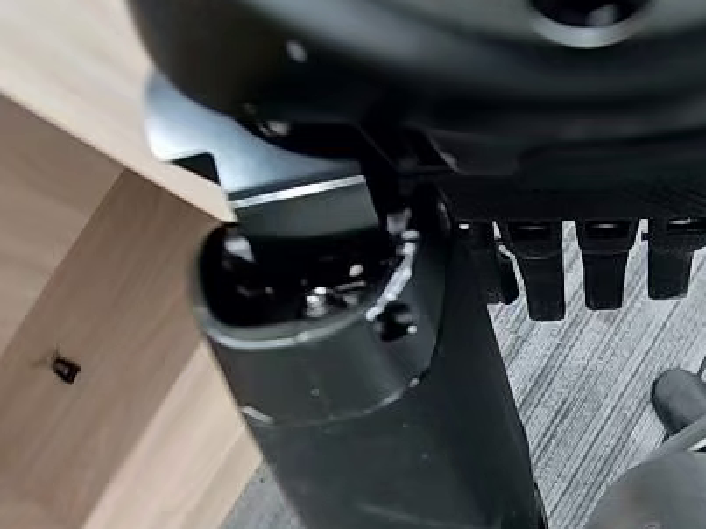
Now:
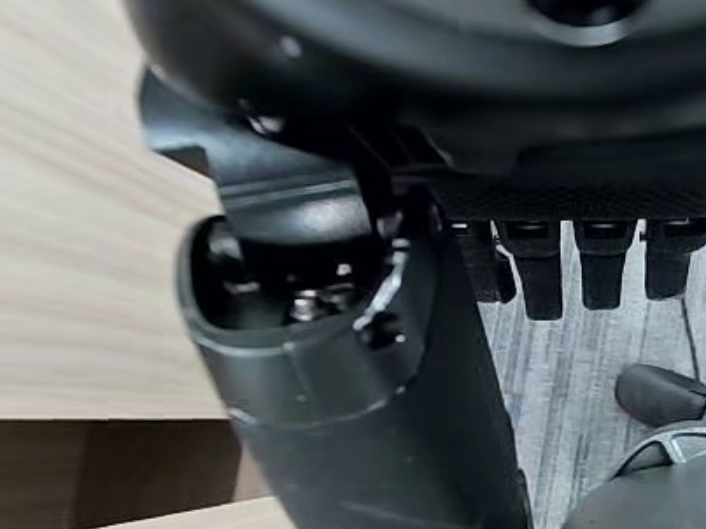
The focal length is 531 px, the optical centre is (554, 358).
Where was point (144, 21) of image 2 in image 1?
on the gripper
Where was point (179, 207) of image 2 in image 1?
hidden
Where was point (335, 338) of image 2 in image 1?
on the gripper
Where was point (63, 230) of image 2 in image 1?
hidden
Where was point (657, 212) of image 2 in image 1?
on the gripper
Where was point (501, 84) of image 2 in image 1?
on the gripper
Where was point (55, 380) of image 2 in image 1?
[118, 146]
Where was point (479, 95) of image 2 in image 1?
on the gripper
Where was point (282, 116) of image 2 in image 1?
on the gripper
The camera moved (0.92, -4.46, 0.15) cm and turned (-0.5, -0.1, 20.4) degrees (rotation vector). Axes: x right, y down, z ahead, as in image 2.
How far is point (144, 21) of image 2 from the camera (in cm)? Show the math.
Match in image 1: it moves with the camera, so can't triangulate
Depth ≈ 4.6 cm
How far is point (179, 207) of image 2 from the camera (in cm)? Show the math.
Match in image 1: hidden, so can't triangulate
Depth ≈ 38.3 cm
